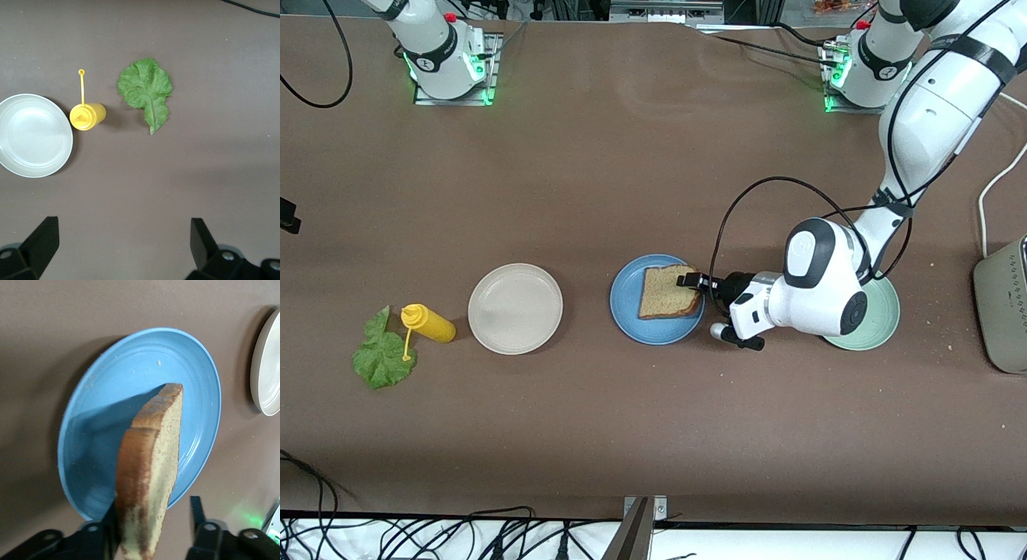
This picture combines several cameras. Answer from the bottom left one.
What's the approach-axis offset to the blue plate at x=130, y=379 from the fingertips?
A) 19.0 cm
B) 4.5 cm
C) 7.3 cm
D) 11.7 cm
B
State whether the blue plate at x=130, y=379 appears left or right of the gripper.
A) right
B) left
B
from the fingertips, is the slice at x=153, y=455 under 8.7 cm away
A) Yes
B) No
A
